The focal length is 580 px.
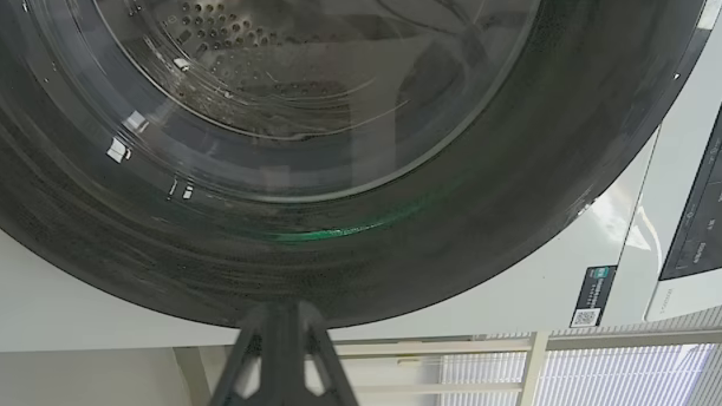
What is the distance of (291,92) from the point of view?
42.1cm

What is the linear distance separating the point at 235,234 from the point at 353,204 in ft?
0.303

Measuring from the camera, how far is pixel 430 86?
41.1 cm

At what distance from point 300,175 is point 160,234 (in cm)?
11.4

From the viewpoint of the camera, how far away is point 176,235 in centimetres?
42.1

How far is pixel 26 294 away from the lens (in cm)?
43.1

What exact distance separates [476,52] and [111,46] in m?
0.246

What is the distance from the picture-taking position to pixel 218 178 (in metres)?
0.430

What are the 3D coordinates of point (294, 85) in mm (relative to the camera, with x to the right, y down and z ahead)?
(-47, -84, 419)

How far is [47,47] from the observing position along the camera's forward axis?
365 mm

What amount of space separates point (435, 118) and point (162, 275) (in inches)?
8.94

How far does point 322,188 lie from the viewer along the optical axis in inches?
17.20

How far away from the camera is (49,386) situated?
92.7 cm

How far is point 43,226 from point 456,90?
0.987 ft

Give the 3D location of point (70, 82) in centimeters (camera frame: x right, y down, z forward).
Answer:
(-19.6, -8.3, 37.8)

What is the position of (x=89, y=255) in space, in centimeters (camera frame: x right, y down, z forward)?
(-19.5, 3.7, 39.5)

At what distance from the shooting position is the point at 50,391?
3.041 feet

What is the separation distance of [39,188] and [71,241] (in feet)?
0.140
